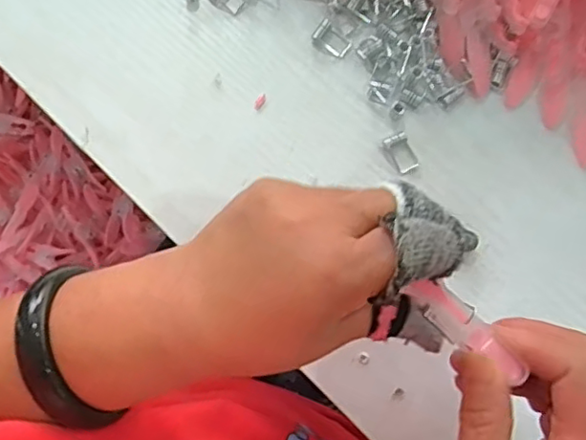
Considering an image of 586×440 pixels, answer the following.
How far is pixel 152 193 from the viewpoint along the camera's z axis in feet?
1.12

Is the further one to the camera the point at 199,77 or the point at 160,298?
the point at 199,77

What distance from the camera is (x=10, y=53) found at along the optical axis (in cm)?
36.6

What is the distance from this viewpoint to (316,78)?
360 mm

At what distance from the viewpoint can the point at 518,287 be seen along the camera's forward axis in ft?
1.11

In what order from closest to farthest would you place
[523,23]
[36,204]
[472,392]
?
1. [472,392]
2. [523,23]
3. [36,204]

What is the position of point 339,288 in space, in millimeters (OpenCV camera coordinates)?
(17, 25, 218)

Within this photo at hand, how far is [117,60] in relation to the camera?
364mm

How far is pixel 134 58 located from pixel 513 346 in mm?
265

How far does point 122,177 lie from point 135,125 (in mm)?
33

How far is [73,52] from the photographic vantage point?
1.199ft

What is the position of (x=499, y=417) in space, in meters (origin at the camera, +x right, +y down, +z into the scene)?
(0.079, 0.075, 0.231)

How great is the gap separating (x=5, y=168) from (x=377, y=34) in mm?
511

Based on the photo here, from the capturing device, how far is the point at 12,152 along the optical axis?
69.8 centimetres

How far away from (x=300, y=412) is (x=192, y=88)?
22.0cm

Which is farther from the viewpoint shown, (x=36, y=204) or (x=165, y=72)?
(x=36, y=204)

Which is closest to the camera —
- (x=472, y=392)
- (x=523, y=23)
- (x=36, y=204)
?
(x=472, y=392)

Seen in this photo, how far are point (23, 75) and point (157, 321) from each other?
0.21 metres

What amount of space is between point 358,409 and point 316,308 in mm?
129

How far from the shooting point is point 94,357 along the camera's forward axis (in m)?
0.24

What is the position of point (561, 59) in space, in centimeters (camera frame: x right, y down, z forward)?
(15.5, -9.2, 35.0)

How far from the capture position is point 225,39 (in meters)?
0.37

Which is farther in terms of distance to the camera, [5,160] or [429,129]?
[5,160]
